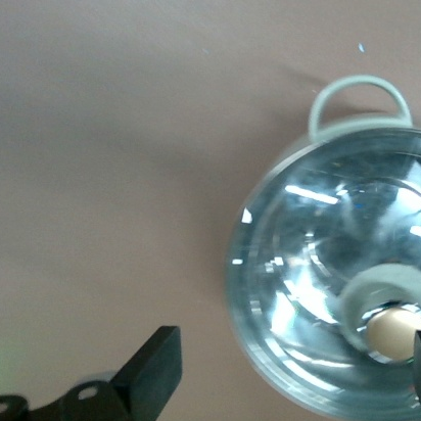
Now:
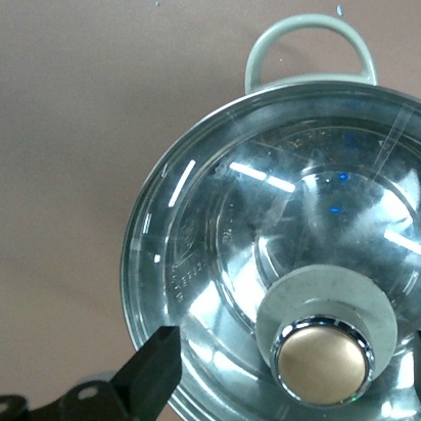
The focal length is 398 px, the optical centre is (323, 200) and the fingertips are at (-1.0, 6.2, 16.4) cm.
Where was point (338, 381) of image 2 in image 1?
[409, 344]
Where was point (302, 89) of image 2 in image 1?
[357, 134]
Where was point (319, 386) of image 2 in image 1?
[398, 349]
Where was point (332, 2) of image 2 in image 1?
[355, 41]
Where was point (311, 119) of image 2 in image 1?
[358, 152]
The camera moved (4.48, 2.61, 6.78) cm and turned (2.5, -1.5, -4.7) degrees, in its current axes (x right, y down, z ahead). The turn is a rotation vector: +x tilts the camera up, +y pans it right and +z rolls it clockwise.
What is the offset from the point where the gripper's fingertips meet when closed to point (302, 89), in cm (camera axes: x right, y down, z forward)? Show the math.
In image 1: (357, 134)
Lens distortion: small
Without the rotation = (357, 134) rotated by (-2.5, 1.5, 4.7) degrees = (372, 155)
Disparity in x = 372 − 302 = 70 px
Pixels from centre = 372 − 323 = 49 px
Depth = (focal length × move right − pixels from centre × move ahead) / disparity = (398 × 4.48 − 49 × 6.78) / 70 = (1783.04 − 332.22) / 70 = 1450.82 / 70 = 20.7 cm
Right of the camera = (x − centre x) × depth / focal length = (302 − 323) × 20.7 / 398 = -1.1 cm
Down from the camera = (y − centre y) × depth / focal length = (89 − 200) × 20.7 / 398 = -5.8 cm
Offset = (right, down, depth) − fingertips = (-1.1, -5.8, 20.7) − (-1.0, 6.2, 16.4) = (-0.1, -12.0, 4.3) cm
Is that point where the fingertips would close? no
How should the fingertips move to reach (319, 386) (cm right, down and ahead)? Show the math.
In image 1: (398, 349)
Lens distortion: small
Without the rotation = (398, 349) rotated by (-2.5, 1.5, 4.7) degrees = (397, 376)
Disparity in x = 397 − 319 = 78 px
Pixels from centre = 397 − 323 = 74 px
Depth = (focal length × move right − pixels from centre × move ahead) / disparity = (398 × 4.48 − 74 × 6.78) / 78 = (1783.04 − 501.72) / 78 = 1281.32 / 78 = 16.4 cm
Right of the camera = (x − centre x) × depth / focal length = (319 − 323) × 16.4 / 398 = -0.2 cm
Down from the camera = (y − centre y) × depth / focal length = (386 − 200) × 16.4 / 398 = 7.7 cm
Offset = (right, down, depth) − fingertips = (-0.2, 7.7, 16.4) − (-1.0, 6.2, 16.4) = (0.8, 1.5, 0.0) cm
Is that point where the fingertips would close? maybe
